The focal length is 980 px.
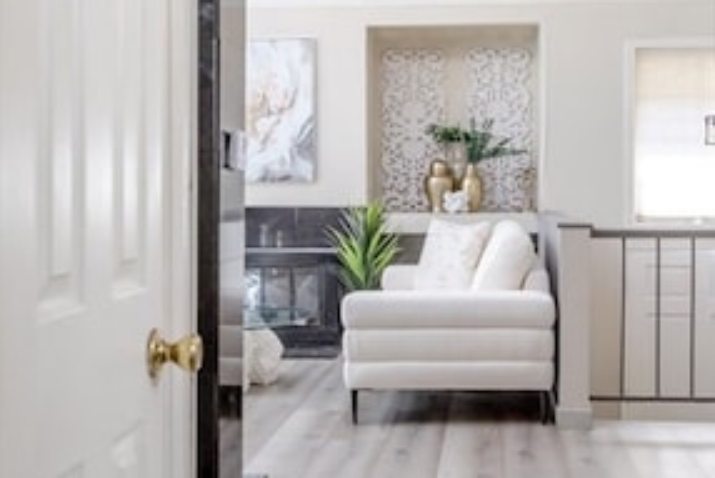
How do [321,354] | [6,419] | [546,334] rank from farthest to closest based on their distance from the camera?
[321,354] → [546,334] → [6,419]

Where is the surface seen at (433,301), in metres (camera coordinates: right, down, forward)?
(0.37, 0.30, 4.74)

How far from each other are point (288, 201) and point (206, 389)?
4.76 m

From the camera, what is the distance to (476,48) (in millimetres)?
7822

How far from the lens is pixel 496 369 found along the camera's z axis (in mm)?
4705

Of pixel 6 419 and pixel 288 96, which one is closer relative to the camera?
pixel 6 419

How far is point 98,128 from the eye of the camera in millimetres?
1233

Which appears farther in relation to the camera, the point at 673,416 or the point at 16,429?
the point at 673,416

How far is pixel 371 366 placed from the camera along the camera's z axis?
15.7ft

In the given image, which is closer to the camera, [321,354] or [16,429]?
[16,429]

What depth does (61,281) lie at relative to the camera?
114 cm

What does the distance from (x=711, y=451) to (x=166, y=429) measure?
3.25 meters

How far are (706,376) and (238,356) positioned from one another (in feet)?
15.5

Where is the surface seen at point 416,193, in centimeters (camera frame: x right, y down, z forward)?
(48, -36, 778)

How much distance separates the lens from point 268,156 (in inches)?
300

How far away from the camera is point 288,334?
275 inches

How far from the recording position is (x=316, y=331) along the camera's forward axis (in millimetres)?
6972

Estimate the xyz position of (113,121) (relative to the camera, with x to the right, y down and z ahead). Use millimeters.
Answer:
(-312, -153, 1283)

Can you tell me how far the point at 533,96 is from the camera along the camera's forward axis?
25.3 ft

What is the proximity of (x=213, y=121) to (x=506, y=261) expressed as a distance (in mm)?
2591

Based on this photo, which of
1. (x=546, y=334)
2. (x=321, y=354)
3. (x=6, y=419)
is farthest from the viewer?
(x=321, y=354)

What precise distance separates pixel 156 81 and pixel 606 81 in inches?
249

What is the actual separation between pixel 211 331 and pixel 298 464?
1376 mm
